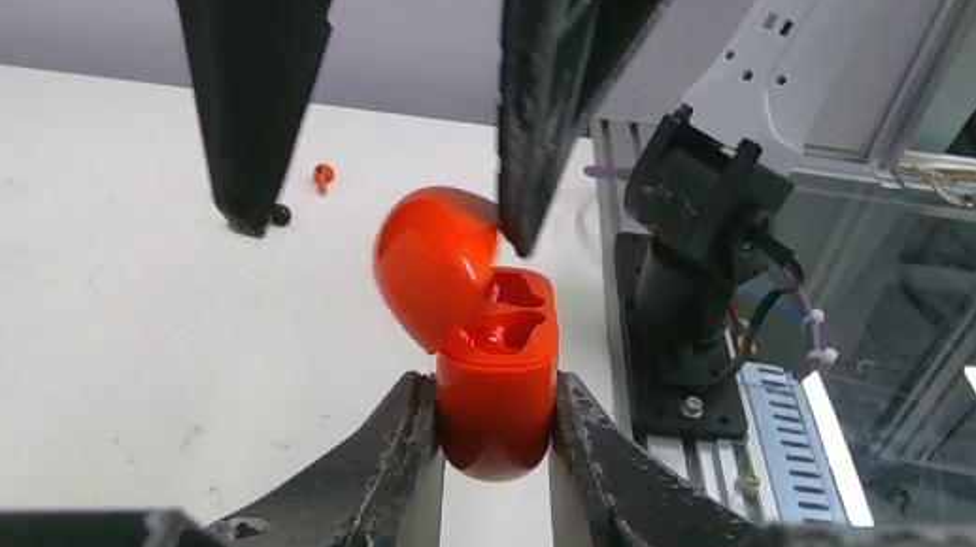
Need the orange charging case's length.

5.0 cm

